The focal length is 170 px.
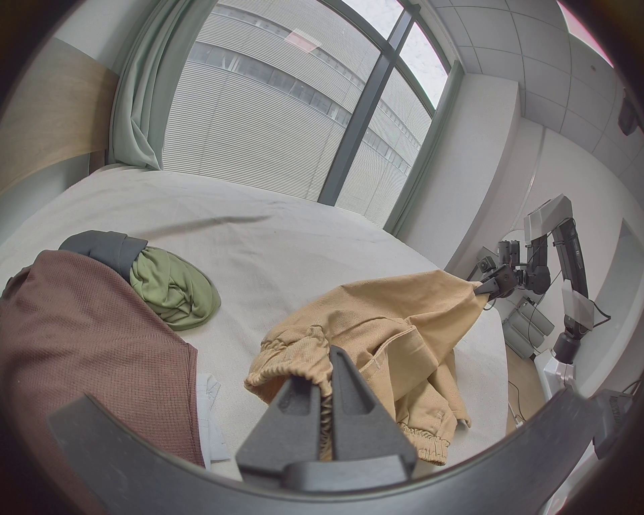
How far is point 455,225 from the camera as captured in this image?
5.222 ft

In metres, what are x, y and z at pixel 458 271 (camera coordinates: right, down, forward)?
(1.806, 0.172, 1.924)

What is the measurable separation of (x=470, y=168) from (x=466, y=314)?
212.0 centimetres

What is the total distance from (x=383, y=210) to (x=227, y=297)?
2035 millimetres

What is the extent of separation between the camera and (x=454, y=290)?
0.258m

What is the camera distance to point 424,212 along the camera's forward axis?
183.1 centimetres

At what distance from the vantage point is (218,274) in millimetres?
266

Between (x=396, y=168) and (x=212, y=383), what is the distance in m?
2.142

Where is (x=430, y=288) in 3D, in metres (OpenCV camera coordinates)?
(0.194, 0.054, 0.275)

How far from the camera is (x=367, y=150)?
54.81 inches

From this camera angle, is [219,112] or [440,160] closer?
[219,112]

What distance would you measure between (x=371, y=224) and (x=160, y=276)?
1449 millimetres

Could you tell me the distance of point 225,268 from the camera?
0.936ft

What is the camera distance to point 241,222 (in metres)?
0.467

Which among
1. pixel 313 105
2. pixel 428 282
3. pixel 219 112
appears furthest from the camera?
pixel 313 105

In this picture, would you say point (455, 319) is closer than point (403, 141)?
Yes

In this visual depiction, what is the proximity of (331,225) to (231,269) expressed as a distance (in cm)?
62.6

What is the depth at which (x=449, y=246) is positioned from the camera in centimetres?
165.7

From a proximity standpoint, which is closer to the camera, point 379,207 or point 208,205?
point 208,205

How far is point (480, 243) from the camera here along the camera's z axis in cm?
170.4

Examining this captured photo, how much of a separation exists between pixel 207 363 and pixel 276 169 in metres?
1.259

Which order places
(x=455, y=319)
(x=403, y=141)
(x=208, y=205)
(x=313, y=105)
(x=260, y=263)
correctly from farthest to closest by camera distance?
(x=403, y=141), (x=313, y=105), (x=208, y=205), (x=260, y=263), (x=455, y=319)

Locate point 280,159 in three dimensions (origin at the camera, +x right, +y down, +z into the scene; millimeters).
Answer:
(-289, -699, 1117)
